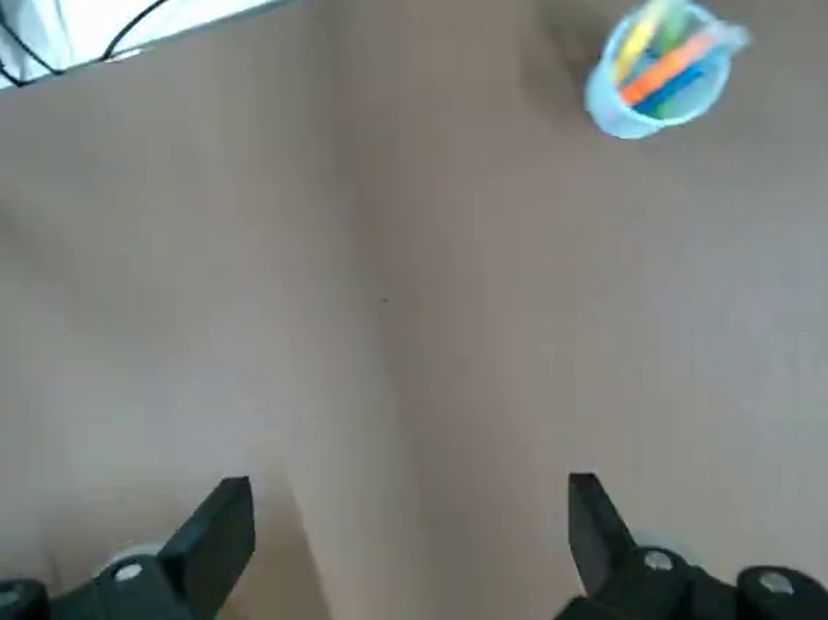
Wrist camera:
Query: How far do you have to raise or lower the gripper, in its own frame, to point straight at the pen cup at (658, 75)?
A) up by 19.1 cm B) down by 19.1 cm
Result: A
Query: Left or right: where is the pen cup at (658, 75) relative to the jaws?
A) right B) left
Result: A
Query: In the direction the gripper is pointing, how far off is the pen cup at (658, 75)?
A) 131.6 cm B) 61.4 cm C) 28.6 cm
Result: C
